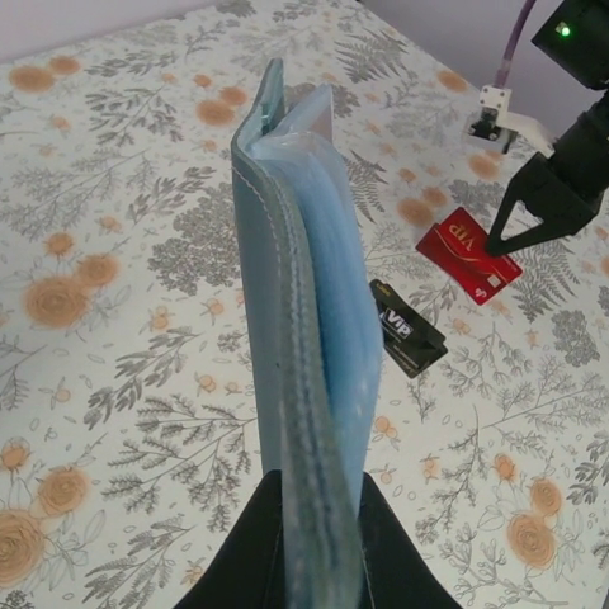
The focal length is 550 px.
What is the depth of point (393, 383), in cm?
45.7
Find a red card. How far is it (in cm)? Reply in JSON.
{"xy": [454, 241], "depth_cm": 52.8}
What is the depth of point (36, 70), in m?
0.546
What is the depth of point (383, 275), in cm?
52.2
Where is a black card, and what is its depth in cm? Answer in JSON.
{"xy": [412, 339], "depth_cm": 48.9}
